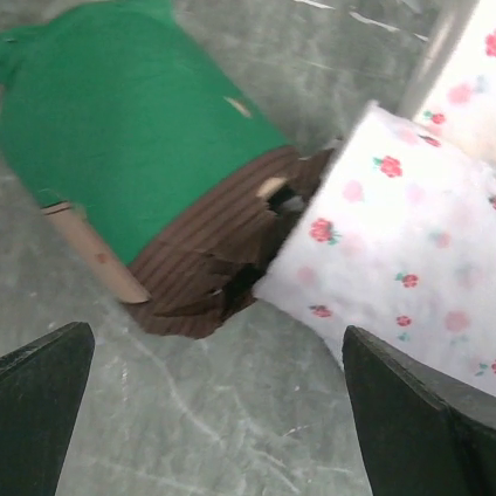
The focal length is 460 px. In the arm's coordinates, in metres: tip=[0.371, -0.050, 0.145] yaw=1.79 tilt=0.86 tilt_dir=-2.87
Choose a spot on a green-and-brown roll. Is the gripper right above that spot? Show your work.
Green-and-brown roll: at (131, 152)
Spot straight below the gripper: (254, 312)
Gap right in the picture ≈ -0.046 m
Gap up in the picture ≈ 0.072 m
Picture right, in the arm's axes = (cos(yaw), sin(yaw)) = (cos(1.79), sin(1.79)) = (-0.217, 0.976)
Picture up, in the arm's axes = (-sin(yaw), cos(yaw)) = (-0.976, -0.217)
Move = gap right · picture right + gap up · picture up = -0.046 · (-0.217, 0.976) + 0.072 · (-0.976, -0.217) = (-0.060, -0.061) m
Goal = tip + move = (0.371, -0.050) + (-0.060, -0.061) = (0.311, -0.111) m
Length of the move = √((-0.060)² + (-0.061)²) = 0.086 m
Lined up (within 0.02 m)? 0.086 ≥ 0.02, so no
